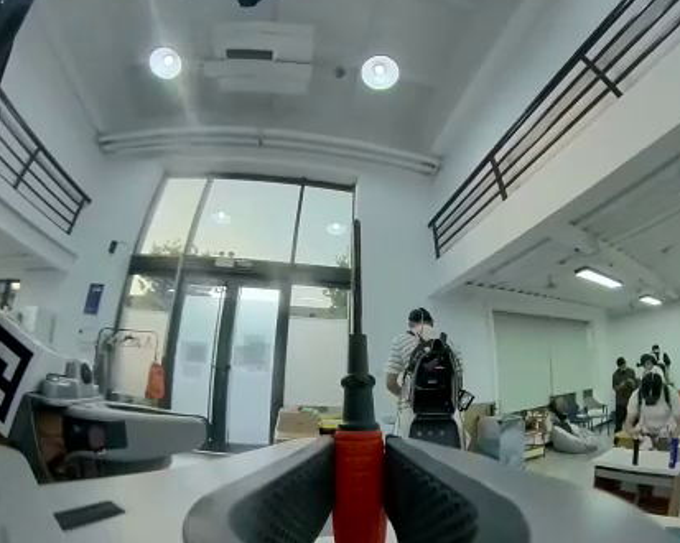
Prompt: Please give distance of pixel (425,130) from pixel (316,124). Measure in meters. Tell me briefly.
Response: approx 1.94 m

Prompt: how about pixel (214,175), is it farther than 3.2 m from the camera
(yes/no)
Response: Yes

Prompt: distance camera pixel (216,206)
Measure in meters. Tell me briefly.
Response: It's about 4.00 m away.

